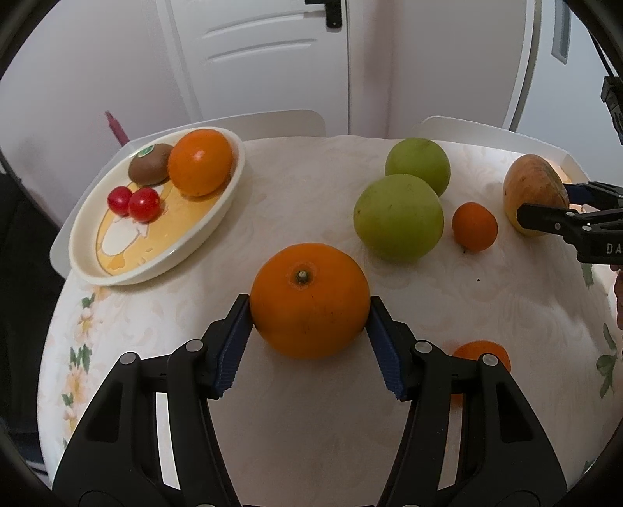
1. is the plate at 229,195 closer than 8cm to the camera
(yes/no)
No
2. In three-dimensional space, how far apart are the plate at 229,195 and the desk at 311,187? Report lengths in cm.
7.0
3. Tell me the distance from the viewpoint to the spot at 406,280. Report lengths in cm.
13.9
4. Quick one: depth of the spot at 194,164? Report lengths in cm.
16.3
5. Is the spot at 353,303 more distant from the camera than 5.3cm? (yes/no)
Yes
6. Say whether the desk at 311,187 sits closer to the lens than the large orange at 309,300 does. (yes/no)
No
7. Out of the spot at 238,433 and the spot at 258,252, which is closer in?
spot at 238,433
